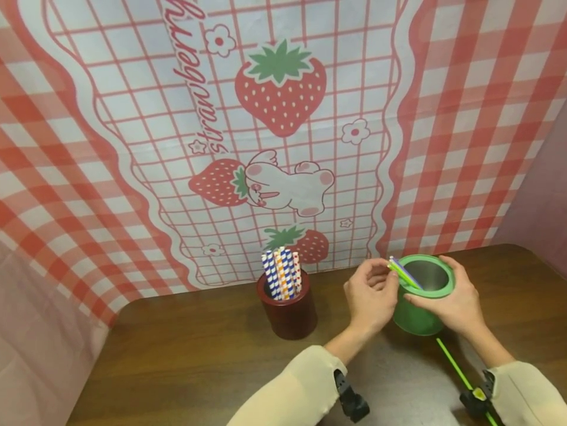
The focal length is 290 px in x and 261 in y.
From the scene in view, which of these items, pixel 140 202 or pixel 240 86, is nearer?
pixel 240 86

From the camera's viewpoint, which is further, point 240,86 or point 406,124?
point 406,124

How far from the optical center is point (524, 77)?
43.8 centimetres

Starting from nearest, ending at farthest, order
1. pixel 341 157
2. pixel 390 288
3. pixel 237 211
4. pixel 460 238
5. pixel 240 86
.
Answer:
pixel 240 86, pixel 390 288, pixel 341 157, pixel 237 211, pixel 460 238

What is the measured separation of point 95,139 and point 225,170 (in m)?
0.194

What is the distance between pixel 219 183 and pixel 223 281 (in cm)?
32.3

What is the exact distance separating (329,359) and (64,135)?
518 millimetres

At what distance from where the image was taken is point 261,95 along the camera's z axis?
395mm

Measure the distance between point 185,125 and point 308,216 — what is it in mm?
286

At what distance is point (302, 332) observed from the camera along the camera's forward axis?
1.884 feet

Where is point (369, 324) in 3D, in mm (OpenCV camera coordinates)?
(120, 172, 402)

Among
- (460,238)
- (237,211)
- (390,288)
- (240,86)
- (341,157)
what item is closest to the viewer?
(240,86)

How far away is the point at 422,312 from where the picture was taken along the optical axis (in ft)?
1.741

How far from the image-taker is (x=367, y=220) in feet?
1.949

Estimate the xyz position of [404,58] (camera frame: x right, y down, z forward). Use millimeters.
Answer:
(164, -231, 387)

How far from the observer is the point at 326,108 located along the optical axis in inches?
16.56

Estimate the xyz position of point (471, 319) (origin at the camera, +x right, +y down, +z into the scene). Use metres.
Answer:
(0.285, 0.179, 0.435)

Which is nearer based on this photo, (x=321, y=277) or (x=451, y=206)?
(x=451, y=206)

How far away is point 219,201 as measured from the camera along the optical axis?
527 mm

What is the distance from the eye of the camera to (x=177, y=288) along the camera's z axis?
0.719 m

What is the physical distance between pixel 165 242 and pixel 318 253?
33.6 cm

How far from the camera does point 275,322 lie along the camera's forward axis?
564 mm

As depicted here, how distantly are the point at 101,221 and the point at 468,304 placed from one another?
65.7cm
